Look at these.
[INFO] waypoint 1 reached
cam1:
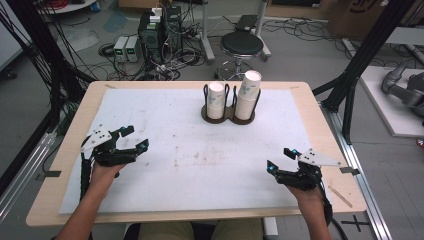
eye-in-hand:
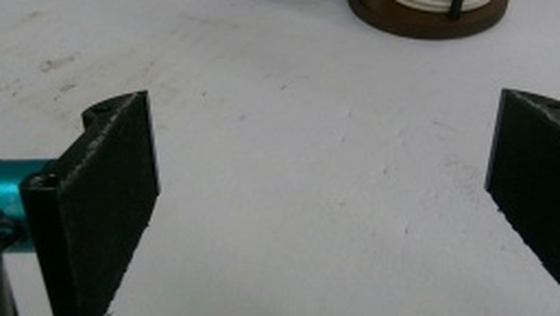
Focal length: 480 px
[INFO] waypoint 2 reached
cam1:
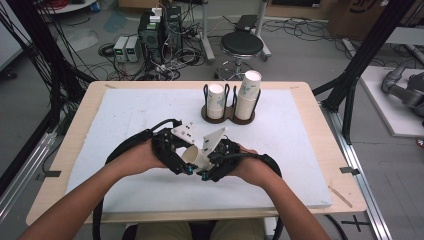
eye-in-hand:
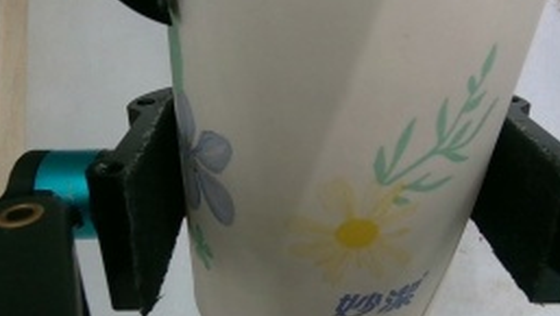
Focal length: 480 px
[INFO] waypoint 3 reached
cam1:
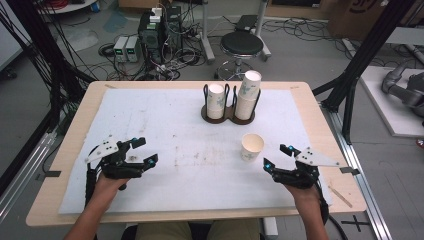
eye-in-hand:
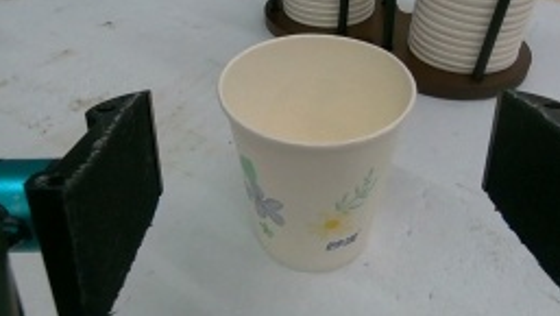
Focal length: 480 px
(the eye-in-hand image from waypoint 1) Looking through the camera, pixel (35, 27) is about 330 mm away.
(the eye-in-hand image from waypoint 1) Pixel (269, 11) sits 324 mm from the camera.
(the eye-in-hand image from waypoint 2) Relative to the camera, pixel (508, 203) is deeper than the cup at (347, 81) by 24 mm.
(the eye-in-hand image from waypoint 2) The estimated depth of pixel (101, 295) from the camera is 175 mm.
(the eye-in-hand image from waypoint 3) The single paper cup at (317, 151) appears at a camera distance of 147 mm.
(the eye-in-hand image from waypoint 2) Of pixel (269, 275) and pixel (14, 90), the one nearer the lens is pixel (269, 275).
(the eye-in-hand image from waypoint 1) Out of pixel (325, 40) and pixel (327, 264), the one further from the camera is pixel (325, 40).
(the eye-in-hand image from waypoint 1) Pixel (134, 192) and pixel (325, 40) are 223 mm apart.
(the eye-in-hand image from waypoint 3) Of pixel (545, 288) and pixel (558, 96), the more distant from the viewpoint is pixel (558, 96).
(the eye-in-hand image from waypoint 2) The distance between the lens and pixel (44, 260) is 53 mm.
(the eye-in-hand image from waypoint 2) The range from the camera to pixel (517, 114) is 81 mm.
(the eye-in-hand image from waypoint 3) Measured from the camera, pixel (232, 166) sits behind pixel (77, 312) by 182 mm.
